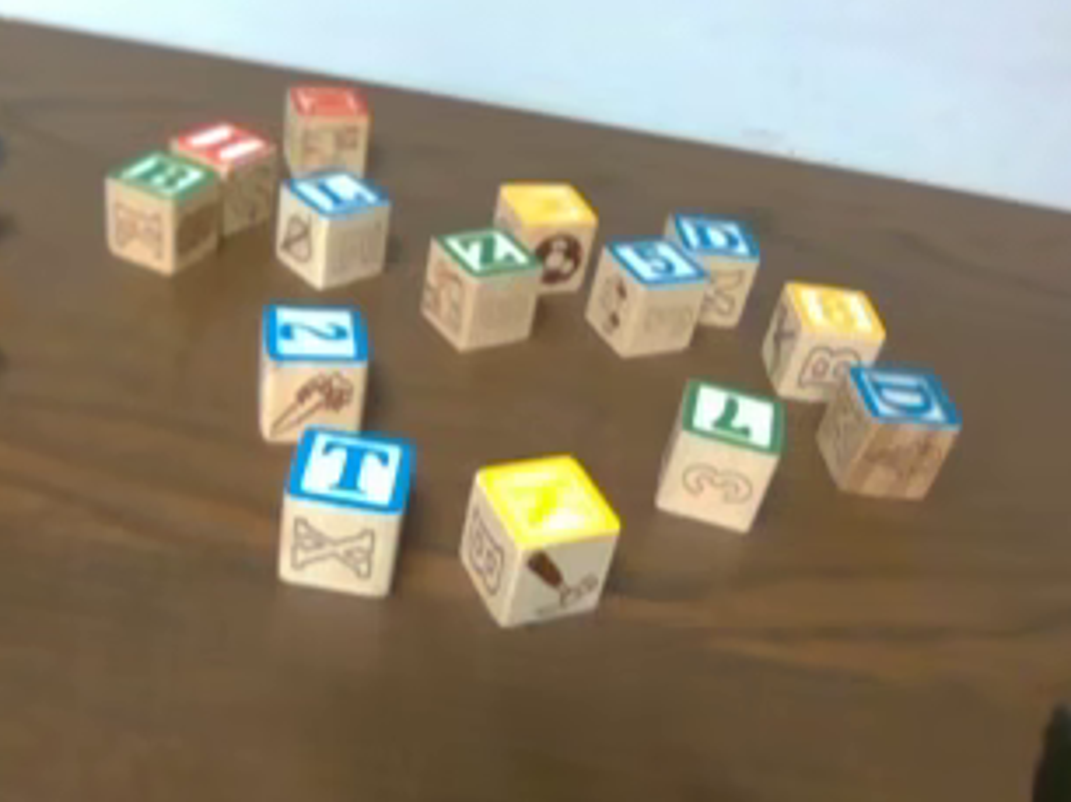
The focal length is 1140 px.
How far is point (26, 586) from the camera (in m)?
0.28
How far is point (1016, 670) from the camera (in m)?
0.31
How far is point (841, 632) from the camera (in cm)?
31.2
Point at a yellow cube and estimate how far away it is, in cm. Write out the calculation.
Position in the image: (540, 537)
Opposite edges: (540, 460), (540, 621)
Apparent size = 621 − 460 = 161 px
Actual size ≈ 4.2 cm
Depth = focal length × actual size ÷ apparent size = 1140 × 4.2 ÷ 161 = 29.7 cm
